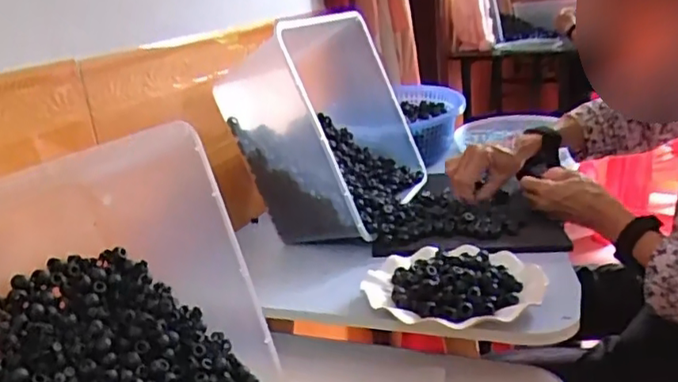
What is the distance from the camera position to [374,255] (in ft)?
2.607

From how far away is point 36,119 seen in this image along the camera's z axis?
0.599 m

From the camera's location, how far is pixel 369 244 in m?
0.795

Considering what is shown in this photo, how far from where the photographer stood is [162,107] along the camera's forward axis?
0.794m

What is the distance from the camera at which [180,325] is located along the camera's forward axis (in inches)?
23.45

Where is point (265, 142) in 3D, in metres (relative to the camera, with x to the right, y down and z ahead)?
(-0.103, -0.068, 0.852)

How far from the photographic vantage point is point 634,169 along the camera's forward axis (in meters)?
2.153

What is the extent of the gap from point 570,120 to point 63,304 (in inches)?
28.35

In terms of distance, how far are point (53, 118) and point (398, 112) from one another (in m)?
0.617

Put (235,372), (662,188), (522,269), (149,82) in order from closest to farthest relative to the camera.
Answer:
(235,372) < (522,269) < (149,82) < (662,188)

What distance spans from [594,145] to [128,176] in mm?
672

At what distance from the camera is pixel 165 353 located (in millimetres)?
568

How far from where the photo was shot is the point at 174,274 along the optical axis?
0.651 metres

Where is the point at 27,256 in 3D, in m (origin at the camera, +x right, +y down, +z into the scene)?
(-0.280, 0.059, 0.547)

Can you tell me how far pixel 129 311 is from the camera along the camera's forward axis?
578 millimetres

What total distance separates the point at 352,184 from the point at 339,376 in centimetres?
34.2

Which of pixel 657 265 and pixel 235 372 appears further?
pixel 657 265

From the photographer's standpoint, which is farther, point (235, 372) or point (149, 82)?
point (149, 82)

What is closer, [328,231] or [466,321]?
[466,321]

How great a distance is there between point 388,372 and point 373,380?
2.0 cm

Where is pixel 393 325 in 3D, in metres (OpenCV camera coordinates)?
(0.056, 0.138, 0.626)

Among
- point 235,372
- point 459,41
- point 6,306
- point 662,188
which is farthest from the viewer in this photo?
point 662,188

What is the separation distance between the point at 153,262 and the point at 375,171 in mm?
451
